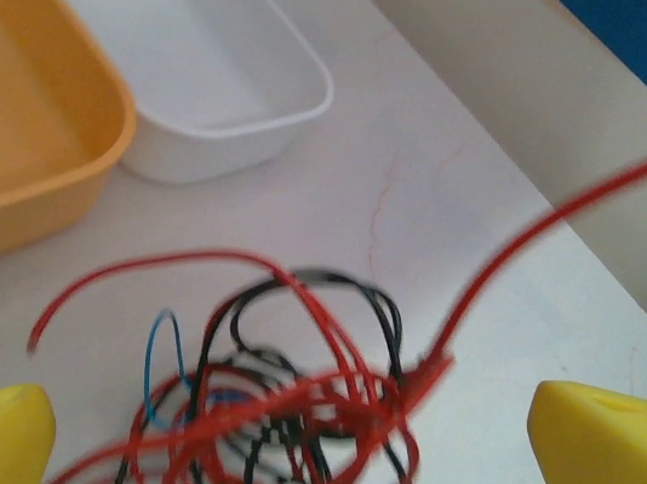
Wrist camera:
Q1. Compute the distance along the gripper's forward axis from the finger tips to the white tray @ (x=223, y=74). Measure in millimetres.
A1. 335 millimetres

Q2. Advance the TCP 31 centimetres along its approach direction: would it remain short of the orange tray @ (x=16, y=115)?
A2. no

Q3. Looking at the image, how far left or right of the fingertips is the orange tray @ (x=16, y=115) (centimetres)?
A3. left by 16.0 centimetres

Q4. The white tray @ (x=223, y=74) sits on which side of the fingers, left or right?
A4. left

